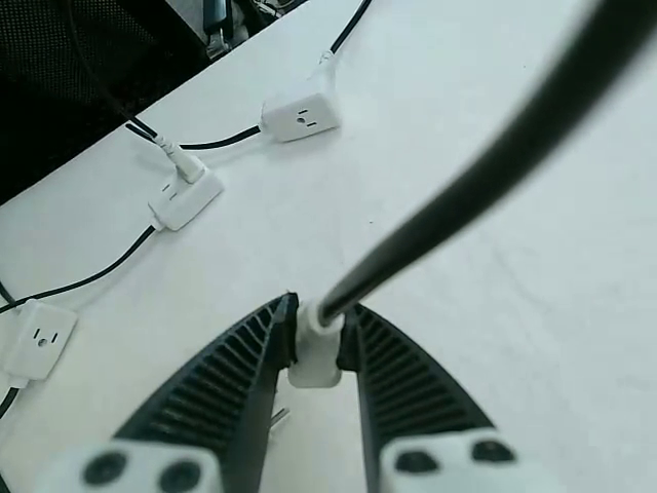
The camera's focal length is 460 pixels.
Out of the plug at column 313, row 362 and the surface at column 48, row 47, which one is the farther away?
the surface at column 48, row 47
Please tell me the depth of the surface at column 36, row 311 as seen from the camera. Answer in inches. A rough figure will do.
about 11 inches
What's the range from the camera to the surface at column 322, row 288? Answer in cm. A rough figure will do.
about 26 centimeters
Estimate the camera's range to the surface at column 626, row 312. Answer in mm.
about 195 millimeters
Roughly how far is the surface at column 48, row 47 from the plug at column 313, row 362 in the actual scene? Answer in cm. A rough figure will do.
about 50 centimeters
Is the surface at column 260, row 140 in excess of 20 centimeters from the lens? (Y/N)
Y
